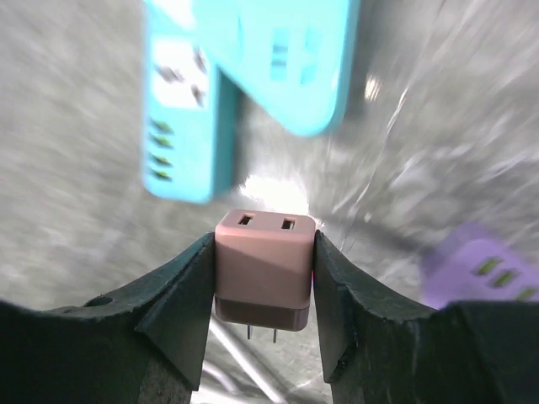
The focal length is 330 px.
Exchanging the adapter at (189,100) with the purple power strip, does the purple power strip travel toward the image's right or left side? Left
Under the convention that brightness falls off with distance from the lens in a depth image, which object shows up more dimly, the plug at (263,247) or the adapter? The adapter
If the arm must stay on the far side of the purple power strip from the adapter, which side of the purple power strip should it be on, left or right? Right
If this photo were rotated 180 degrees, which would then sit nearer the bottom edge, the adapter or the purple power strip? The adapter
If you ran a tape measure from the lens to each object, which of the plug or the adapter would give the smaller reading? The plug
